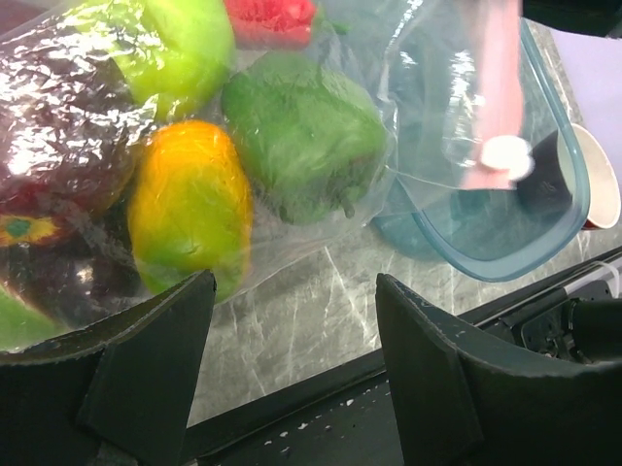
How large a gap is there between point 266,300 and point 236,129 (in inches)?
4.65

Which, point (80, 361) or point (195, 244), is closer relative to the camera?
point (80, 361)

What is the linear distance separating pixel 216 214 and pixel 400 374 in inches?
3.63

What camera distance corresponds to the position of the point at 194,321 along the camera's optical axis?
4.93 inches

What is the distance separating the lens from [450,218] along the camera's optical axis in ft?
1.18

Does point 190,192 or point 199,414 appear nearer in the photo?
point 190,192

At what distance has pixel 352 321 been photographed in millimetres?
279

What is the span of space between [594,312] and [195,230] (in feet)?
1.35

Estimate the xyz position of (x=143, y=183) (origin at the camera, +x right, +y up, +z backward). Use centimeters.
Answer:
(-6.7, 2.1, -15.3)

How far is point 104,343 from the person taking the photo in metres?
0.08

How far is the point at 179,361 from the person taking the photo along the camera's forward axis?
112mm

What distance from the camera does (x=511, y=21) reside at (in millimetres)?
176

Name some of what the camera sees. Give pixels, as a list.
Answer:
- crinkled zip-top bag (68, 97)

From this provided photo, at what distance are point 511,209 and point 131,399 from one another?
0.43 metres

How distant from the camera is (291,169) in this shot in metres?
0.17

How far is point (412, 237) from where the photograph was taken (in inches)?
12.99

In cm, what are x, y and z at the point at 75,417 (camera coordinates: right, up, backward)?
(-4.0, -3.1, -6.4)

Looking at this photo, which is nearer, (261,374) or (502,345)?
(502,345)
